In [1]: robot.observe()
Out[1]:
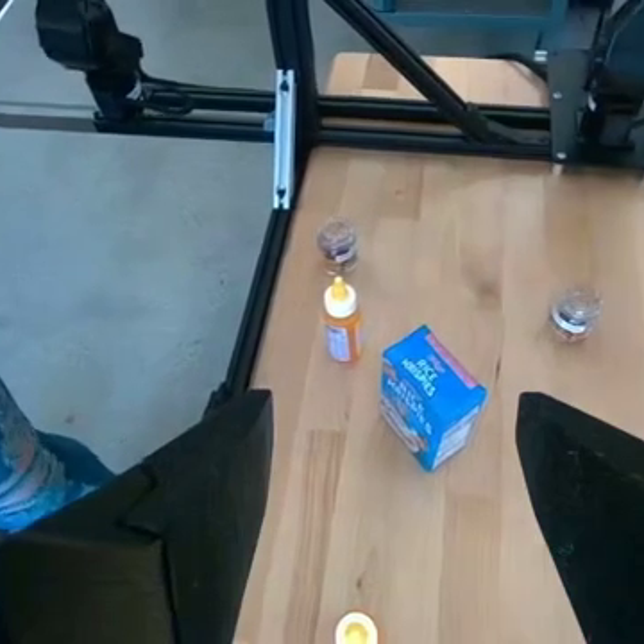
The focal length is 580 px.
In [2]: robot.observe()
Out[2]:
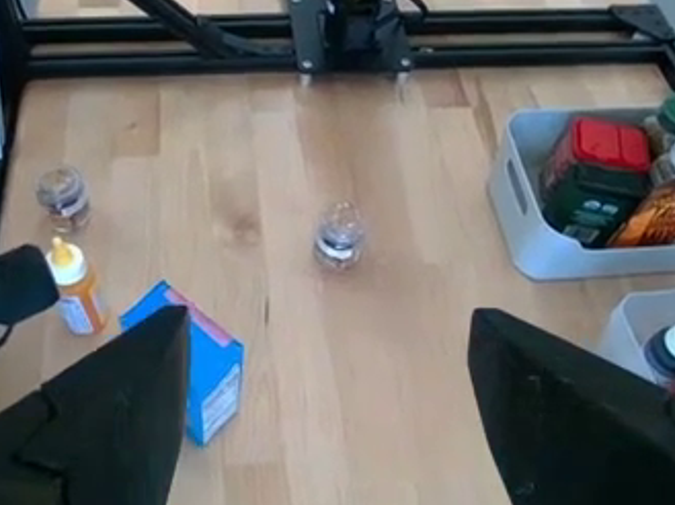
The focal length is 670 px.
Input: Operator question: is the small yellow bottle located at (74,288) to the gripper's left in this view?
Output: yep
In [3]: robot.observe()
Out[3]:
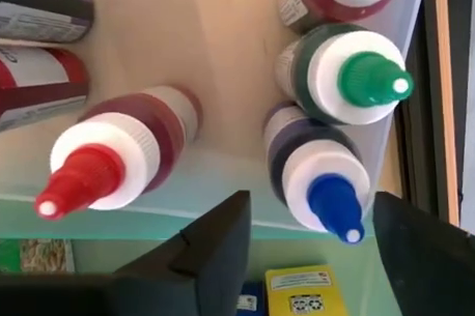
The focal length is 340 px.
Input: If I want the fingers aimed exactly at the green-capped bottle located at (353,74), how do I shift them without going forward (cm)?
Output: 0.8 centimetres to the right; 4.3 centimetres up
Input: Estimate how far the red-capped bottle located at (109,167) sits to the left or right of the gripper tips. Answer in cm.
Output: 5.8 centimetres to the left
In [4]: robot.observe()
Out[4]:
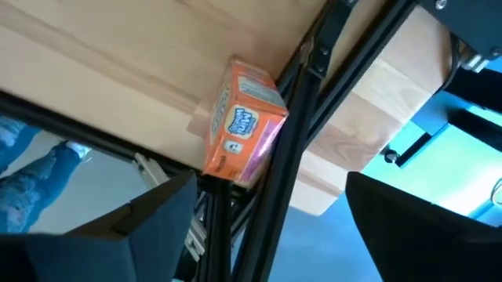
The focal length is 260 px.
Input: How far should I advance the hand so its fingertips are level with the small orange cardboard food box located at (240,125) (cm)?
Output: 7.4 centimetres
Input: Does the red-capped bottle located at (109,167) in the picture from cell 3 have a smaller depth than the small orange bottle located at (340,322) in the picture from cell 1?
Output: yep
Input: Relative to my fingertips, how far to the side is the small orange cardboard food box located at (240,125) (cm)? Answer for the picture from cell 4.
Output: 1.7 centimetres to the left
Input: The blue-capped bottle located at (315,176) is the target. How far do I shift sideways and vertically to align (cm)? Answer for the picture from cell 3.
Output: 0.1 centimetres to the left; 1.2 centimetres up
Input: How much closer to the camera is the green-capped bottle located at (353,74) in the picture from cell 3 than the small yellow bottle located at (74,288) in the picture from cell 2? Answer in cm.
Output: 39.9 centimetres
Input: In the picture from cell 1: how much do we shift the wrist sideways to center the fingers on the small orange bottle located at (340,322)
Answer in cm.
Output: 1.6 centimetres to the left
